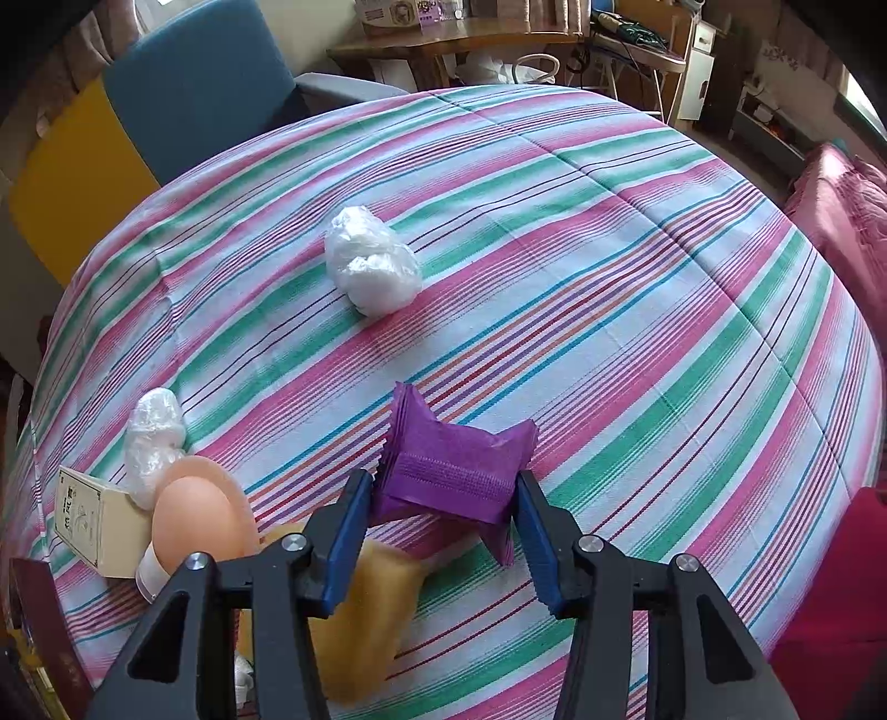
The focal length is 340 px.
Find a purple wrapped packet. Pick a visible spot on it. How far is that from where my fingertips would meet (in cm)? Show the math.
Where the fingertips would meet: pixel (443, 480), depth ≈ 12.9 cm
Purple wrapped packet: pixel (449, 471), depth ≈ 10.9 cm
Ahead = object depth - fingertip depth = 10.9 - 12.9 = -2.0 cm
Right of the fingertips ≈ 0.2 cm
Down from the fingertips ≈ -0.9 cm
Total distance = sqrt(ahead^2 + right^2 + down^2) = sqrt((-2.0)^2 + 0.2^2 + (-0.9)^2) = 2.2 cm
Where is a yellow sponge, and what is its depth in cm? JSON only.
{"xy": [366, 604], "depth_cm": 9.7}
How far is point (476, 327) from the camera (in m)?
0.166
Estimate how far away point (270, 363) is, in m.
0.175
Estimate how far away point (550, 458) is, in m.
0.136
